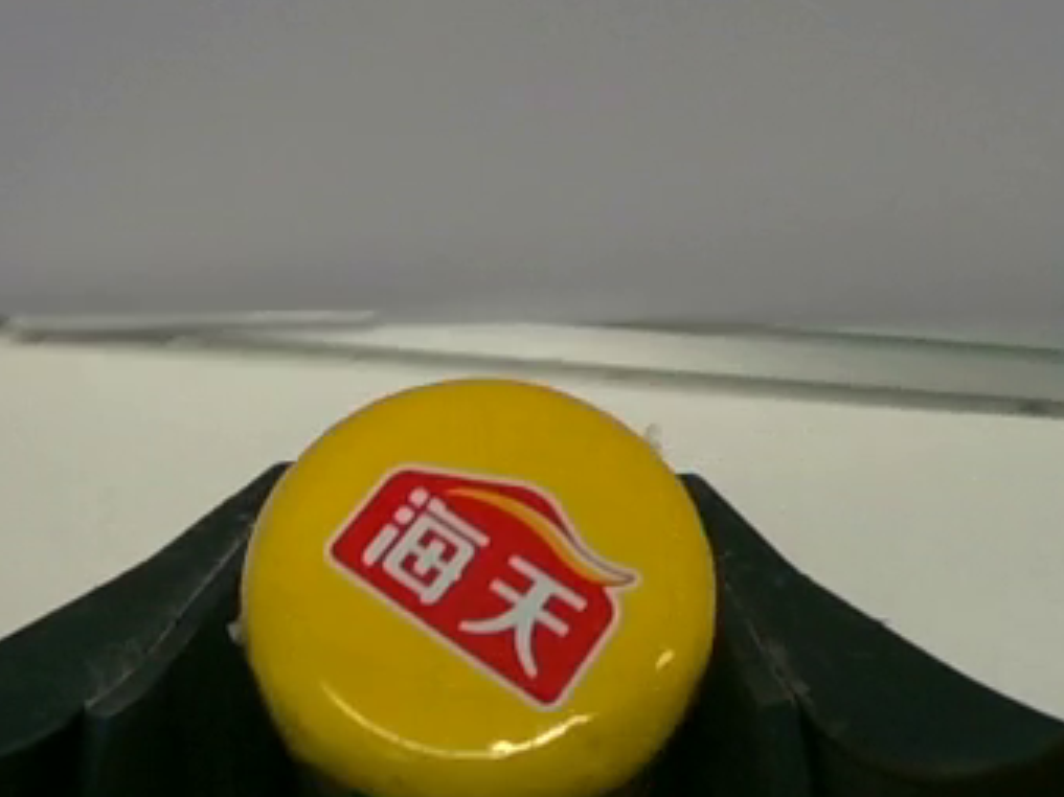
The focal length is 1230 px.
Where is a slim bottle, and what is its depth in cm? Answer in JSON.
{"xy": [475, 578], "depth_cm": 7.9}
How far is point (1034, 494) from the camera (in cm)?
51.8
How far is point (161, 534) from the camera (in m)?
0.500
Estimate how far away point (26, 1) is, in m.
0.445
